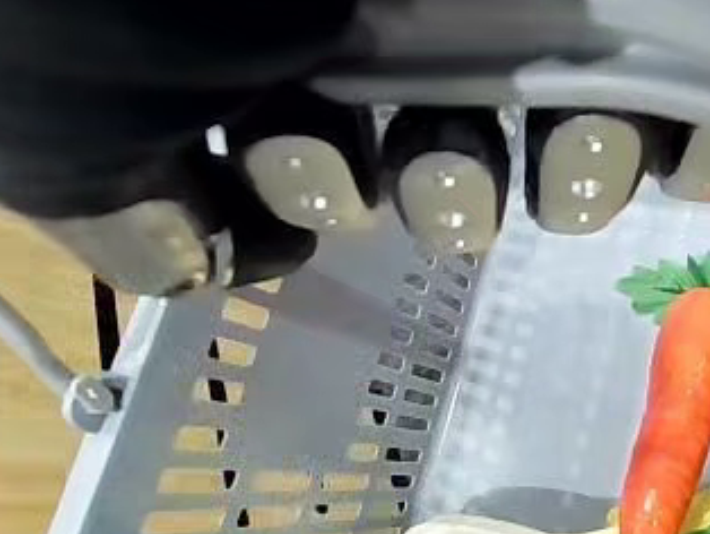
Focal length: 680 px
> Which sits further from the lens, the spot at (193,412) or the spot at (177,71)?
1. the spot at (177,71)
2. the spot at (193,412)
2. the spot at (193,412)
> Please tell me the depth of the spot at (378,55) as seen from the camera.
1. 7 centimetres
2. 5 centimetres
1. 7 centimetres
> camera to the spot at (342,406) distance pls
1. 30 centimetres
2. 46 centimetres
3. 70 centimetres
1. 30 centimetres
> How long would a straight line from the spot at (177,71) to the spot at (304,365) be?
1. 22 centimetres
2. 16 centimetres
1. 22 centimetres
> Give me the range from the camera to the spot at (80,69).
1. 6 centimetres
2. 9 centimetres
1. 6 centimetres
